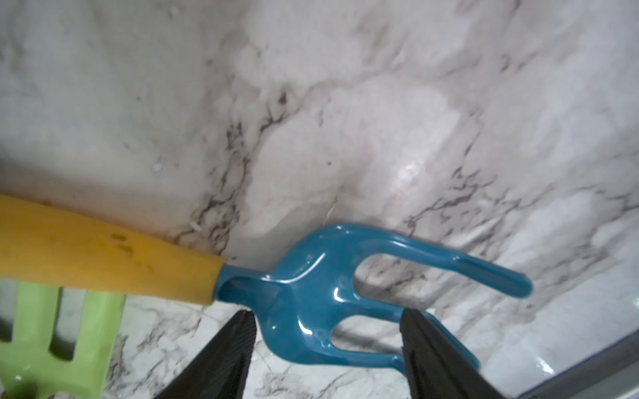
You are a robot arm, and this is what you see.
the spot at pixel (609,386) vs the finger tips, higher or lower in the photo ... Lower.
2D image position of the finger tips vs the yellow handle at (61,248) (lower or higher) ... Lower.
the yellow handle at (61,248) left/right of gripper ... Left.
